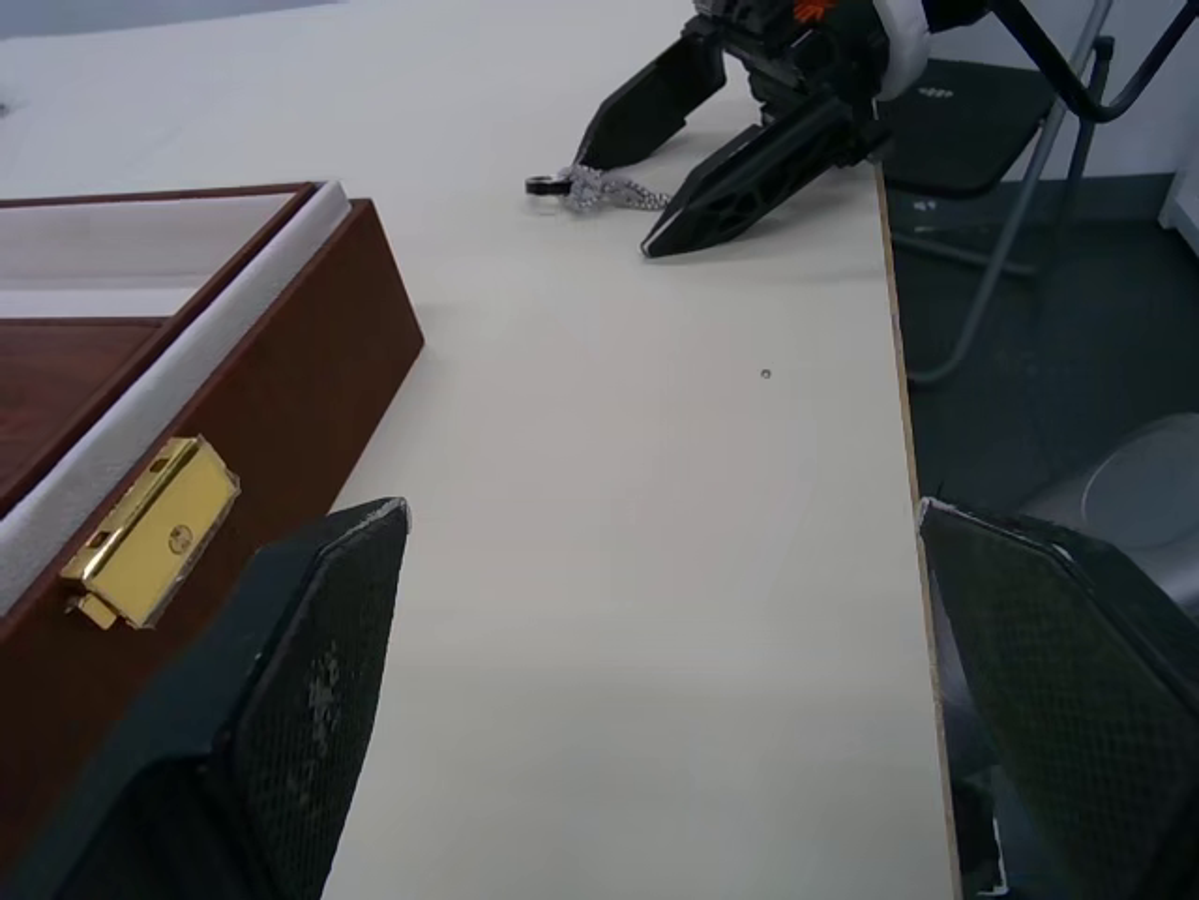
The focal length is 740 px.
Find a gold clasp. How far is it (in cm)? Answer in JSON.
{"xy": [154, 546], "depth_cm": 13.2}
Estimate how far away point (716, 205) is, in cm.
24.1
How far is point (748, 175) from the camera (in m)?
0.235
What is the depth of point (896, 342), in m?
0.205
